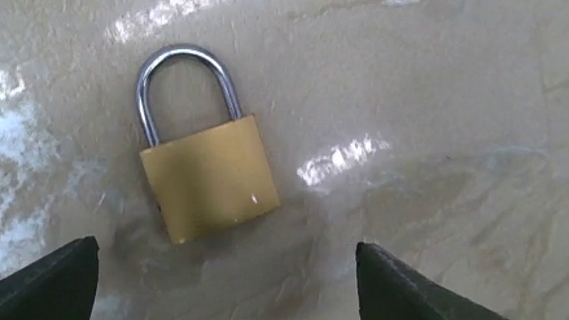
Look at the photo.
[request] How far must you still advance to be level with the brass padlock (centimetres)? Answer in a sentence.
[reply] The brass padlock lies ahead of the gripper tips, along the gripper axis, by 1.7 cm.
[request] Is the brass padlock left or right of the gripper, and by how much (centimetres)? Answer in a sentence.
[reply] The lateral shift required before the jaws line up with the brass padlock is 0.4 cm to the left.
